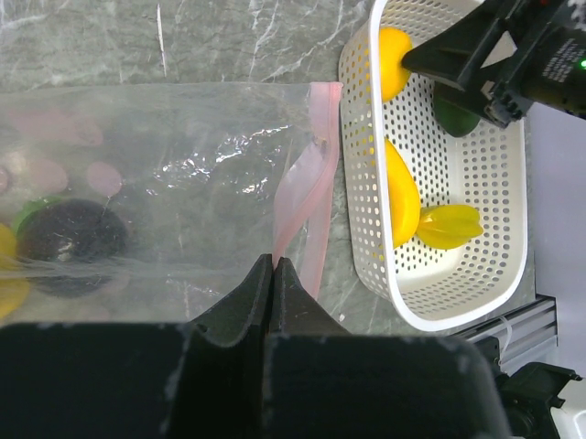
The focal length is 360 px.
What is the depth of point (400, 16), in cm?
39.1
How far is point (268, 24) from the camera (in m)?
0.360
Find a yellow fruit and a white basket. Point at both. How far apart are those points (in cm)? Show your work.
Yellow fruit: pixel (396, 45), depth ≈ 35.7 cm
White basket: pixel (440, 290), depth ≈ 45.2 cm
Gap across the image ≈ 27.7 cm
Depth gap = 45.2 - 35.7 = 9.5 cm
Distance = √(gap across the image² + depth gap²) = √(27.7² + 9.5²) = 29.3 cm
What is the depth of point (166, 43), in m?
0.312
